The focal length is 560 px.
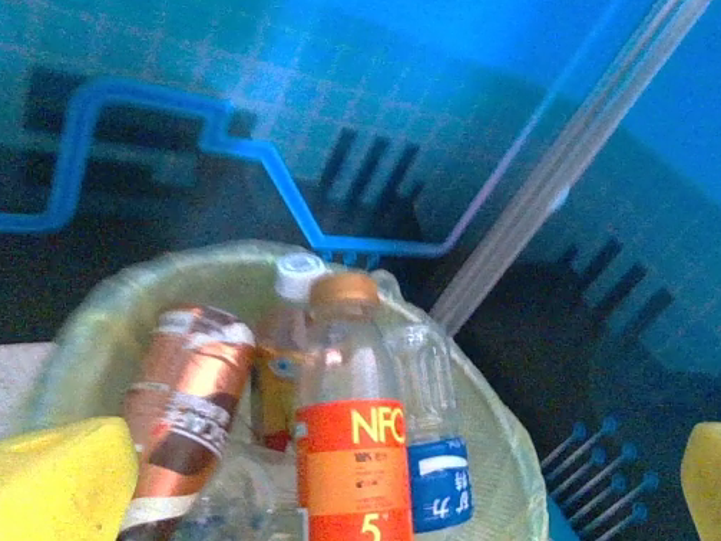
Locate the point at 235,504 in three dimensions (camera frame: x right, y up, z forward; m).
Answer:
(-0.066, -0.124, 0.306)

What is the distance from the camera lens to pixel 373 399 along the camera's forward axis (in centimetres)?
28.9

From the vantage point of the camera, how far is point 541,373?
75.4 centimetres

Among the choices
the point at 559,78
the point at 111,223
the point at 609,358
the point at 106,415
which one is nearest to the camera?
the point at 106,415

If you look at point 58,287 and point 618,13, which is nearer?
point 58,287

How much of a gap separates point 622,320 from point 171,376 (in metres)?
0.550

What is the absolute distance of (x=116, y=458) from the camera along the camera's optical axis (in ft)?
0.305

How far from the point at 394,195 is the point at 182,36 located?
0.990ft

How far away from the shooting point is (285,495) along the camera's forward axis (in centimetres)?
30.6

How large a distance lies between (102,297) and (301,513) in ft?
0.476

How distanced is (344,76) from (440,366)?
0.962ft

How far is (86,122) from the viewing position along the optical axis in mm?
439

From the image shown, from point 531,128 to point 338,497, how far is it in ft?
1.742

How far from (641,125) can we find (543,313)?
272 millimetres

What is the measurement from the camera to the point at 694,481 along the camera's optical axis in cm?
8.9

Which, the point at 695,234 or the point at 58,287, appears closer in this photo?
the point at 58,287

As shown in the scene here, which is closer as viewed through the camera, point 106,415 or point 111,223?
point 106,415

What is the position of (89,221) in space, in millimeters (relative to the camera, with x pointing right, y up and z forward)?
(-237, 43, 504)

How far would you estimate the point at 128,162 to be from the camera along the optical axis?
0.478 m

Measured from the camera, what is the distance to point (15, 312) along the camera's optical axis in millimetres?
536

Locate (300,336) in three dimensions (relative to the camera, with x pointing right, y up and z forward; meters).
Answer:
(-0.037, -0.041, 0.353)

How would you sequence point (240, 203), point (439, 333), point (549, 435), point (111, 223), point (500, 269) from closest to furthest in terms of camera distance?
point (439, 333), point (111, 223), point (240, 203), point (549, 435), point (500, 269)

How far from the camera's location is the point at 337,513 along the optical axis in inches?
10.47
